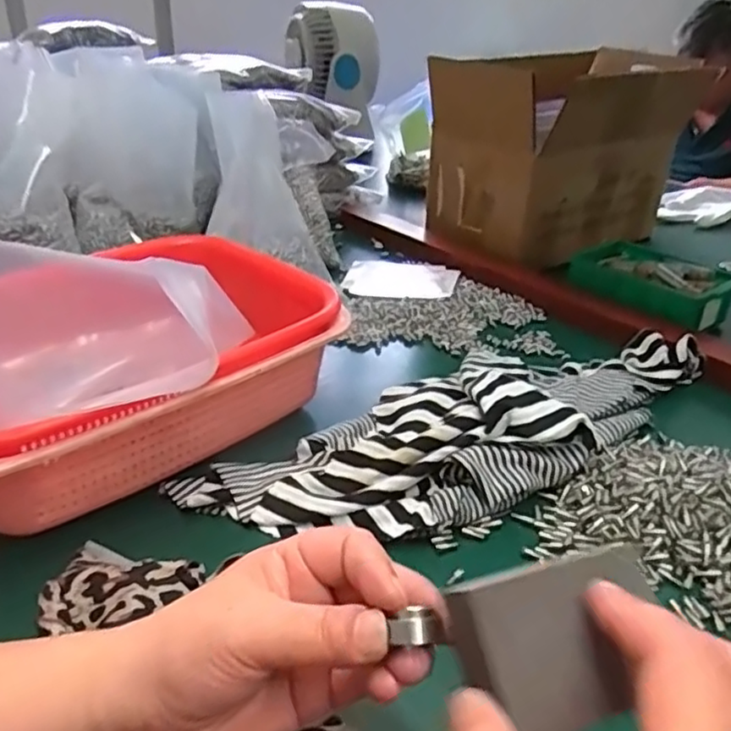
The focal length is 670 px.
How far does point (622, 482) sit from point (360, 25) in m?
1.012

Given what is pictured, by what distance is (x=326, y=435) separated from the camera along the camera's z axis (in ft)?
1.527

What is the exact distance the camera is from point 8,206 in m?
0.619

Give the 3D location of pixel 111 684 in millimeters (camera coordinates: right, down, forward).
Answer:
(-90, 113, 236)

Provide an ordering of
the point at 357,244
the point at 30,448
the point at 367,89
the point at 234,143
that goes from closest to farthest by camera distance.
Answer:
1. the point at 30,448
2. the point at 234,143
3. the point at 357,244
4. the point at 367,89

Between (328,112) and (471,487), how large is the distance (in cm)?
64.1

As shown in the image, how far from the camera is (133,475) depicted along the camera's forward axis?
404 mm

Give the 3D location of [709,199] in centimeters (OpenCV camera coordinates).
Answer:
(52.7, -25.5, 102.0)

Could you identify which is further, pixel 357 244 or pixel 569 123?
pixel 357 244

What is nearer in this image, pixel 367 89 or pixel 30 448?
pixel 30 448

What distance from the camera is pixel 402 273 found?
0.766 metres

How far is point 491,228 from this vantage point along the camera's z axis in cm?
77.3

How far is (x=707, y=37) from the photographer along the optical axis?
158.3cm

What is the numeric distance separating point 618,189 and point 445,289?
0.285 meters

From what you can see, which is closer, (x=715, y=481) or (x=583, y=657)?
(x=583, y=657)

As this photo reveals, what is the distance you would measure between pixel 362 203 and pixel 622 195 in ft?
1.170

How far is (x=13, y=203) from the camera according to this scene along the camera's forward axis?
620 mm

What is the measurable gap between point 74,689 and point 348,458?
228 millimetres

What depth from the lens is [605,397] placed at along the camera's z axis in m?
0.506

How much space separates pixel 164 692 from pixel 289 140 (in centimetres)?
68.6

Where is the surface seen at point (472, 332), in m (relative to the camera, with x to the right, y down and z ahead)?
(0.103, -0.031, 0.641)

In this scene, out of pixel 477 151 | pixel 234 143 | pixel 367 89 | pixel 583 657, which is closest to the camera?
pixel 583 657

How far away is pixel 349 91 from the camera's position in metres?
1.190
